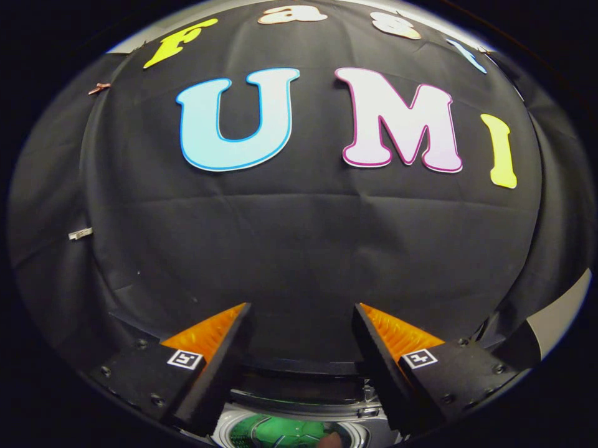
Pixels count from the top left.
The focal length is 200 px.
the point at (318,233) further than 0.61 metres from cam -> no
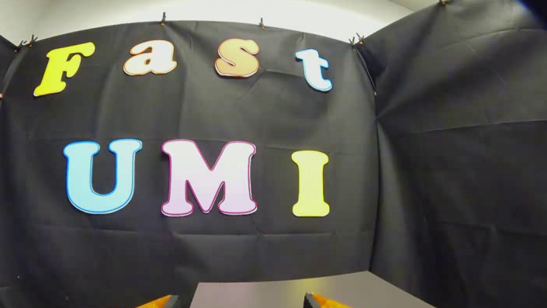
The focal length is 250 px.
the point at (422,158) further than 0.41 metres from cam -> yes
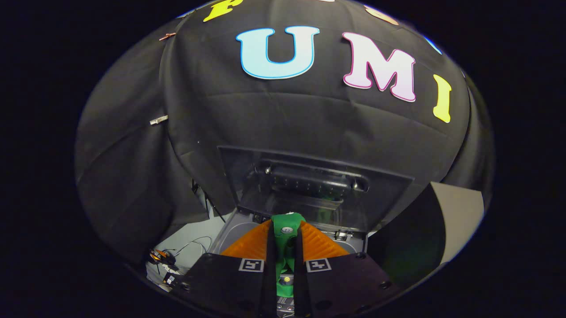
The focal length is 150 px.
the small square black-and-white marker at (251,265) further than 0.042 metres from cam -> yes
